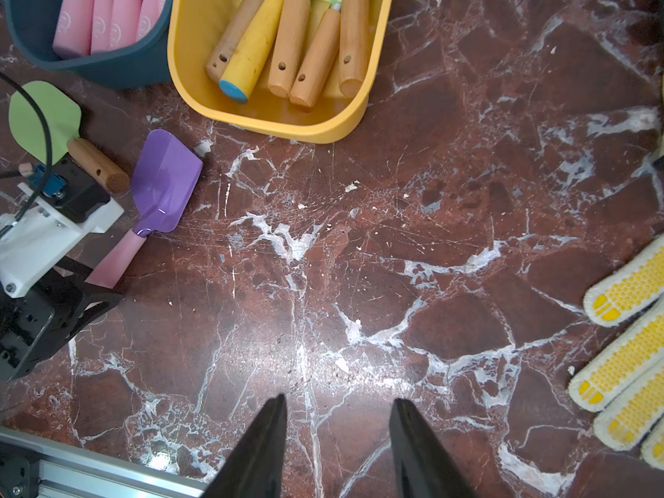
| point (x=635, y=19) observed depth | 9 inches |
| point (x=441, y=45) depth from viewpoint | 10 inches |
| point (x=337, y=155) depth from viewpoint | 10 inches |
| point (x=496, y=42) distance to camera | 9 inches |
